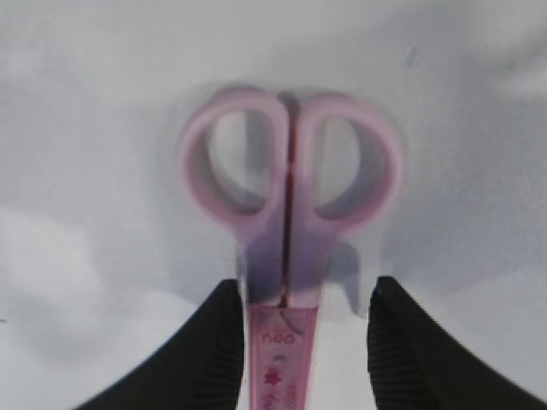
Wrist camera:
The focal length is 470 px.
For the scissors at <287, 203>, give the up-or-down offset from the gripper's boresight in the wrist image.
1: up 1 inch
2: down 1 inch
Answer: 1: up 1 inch
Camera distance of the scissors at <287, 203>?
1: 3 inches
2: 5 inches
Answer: 2: 5 inches
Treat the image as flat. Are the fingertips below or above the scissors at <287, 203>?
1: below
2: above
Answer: 1: below
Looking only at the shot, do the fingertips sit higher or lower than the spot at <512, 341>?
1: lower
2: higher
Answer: 2: higher
